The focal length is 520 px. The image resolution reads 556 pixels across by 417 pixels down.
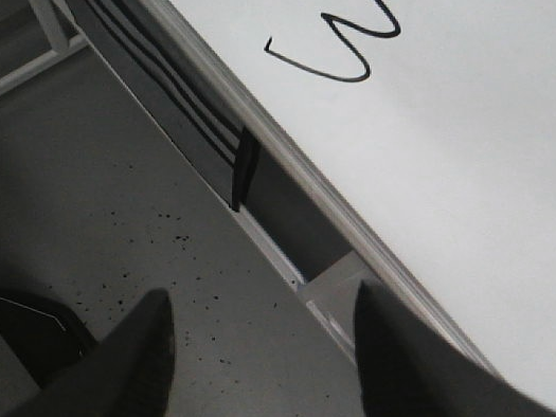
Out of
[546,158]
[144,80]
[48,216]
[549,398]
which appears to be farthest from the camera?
[48,216]

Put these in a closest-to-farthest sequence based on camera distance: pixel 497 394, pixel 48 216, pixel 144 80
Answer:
pixel 497 394
pixel 144 80
pixel 48 216

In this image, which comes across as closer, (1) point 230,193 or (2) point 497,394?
(2) point 497,394

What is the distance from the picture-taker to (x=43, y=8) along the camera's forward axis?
98.0 cm

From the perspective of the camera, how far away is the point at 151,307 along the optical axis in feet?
0.331

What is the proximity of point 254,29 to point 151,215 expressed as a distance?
34.47 inches

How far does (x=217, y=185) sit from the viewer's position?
680mm

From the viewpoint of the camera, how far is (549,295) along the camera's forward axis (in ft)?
0.904

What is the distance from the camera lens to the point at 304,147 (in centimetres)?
33.4

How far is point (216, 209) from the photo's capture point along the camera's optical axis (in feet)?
3.817

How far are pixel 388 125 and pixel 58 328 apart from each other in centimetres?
87.3

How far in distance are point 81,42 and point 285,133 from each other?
3.263 ft

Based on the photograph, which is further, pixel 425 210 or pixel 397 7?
pixel 425 210

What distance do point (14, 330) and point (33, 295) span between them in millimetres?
142

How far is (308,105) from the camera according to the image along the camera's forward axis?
0.320 metres

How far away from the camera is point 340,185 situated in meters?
0.328

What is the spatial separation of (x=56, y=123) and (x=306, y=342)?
74.4 centimetres

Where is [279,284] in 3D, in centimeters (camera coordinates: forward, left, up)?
(113.6, -0.2, -16.4)

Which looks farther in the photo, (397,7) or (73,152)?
(73,152)

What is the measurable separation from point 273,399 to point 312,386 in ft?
0.275

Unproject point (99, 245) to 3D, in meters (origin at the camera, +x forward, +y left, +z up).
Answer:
(1.121, 0.386, -0.078)

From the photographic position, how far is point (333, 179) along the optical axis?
0.329 metres

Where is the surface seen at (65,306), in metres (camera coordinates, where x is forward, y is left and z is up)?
(1.075, 0.437, -0.200)
